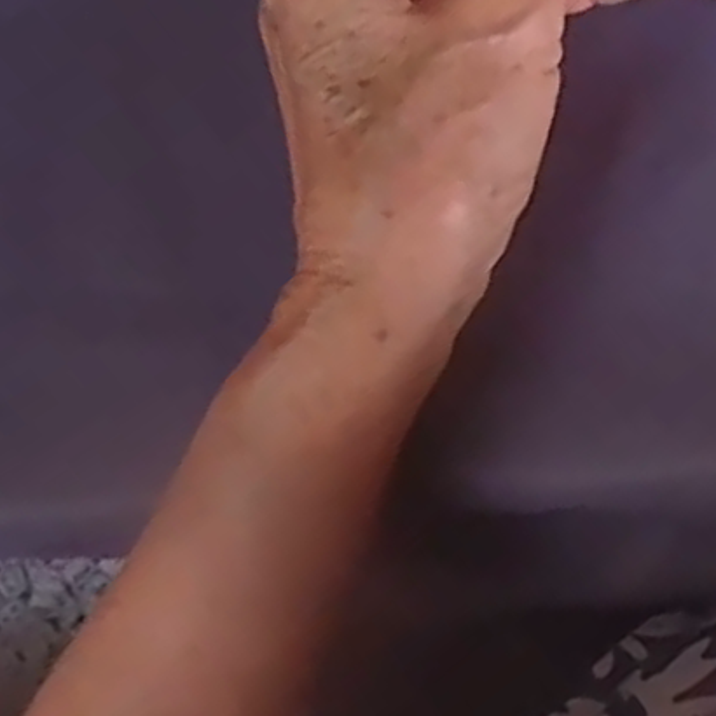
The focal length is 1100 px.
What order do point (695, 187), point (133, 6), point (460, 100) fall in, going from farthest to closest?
point (133, 6), point (695, 187), point (460, 100)

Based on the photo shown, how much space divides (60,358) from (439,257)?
0.397ft

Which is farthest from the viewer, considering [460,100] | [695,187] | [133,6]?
[133,6]

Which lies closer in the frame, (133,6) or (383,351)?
(383,351)

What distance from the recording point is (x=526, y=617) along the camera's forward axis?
1.094 feet

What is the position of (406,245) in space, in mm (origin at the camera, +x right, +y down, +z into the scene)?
(10, -22, 217)

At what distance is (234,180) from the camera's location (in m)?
0.305

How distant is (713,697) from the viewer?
29.7 centimetres

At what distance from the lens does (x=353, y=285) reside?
0.220m

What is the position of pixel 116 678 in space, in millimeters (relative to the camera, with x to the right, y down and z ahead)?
(-50, 66, 234)

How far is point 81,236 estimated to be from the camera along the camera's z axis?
11.60 inches

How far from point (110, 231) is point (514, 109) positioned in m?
0.125

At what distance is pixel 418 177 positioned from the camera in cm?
21.6

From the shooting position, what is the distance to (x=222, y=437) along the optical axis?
22.8 centimetres

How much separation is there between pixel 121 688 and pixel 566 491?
0.389ft

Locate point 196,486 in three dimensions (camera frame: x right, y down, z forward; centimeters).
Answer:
(-3.3, 2.6, 22.9)

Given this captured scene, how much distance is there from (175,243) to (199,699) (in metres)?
0.122

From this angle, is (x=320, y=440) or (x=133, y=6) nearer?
(x=320, y=440)

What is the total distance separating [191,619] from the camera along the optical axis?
0.755ft

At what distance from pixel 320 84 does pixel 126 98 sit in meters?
0.098

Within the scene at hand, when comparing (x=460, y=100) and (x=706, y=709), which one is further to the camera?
(x=706, y=709)

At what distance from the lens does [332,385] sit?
8.75 inches
